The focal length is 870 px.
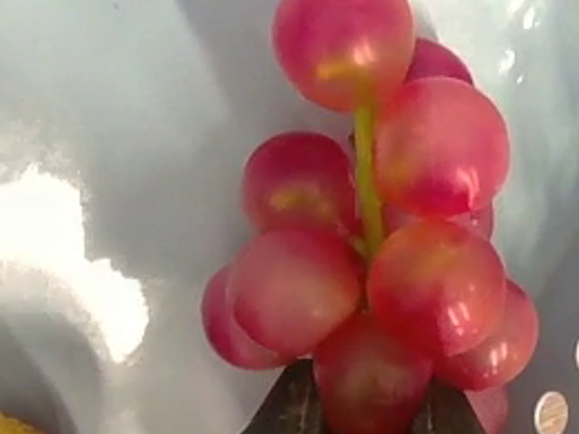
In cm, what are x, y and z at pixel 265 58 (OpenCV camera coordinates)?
(-0.3, -2.3, 13.2)

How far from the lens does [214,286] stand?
0.135 m

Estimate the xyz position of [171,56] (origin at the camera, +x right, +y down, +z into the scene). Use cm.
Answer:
(-1.7, -2.3, 13.0)

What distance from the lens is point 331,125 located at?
0.140 metres

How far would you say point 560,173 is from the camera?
151 mm

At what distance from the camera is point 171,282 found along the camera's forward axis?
0.149 m

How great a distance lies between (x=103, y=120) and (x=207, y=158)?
17 mm

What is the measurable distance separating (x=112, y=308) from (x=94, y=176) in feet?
0.081

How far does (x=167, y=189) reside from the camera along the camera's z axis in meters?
0.140

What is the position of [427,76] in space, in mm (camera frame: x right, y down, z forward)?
(20, -20, 124)

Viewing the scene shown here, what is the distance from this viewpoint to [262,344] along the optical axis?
0.392ft

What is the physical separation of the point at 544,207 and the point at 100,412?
0.089 metres

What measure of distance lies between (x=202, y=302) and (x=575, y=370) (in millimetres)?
65

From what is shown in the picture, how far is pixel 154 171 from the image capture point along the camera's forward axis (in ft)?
0.453

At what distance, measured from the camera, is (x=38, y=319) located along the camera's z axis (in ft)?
0.485

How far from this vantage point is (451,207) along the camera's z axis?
0.377ft
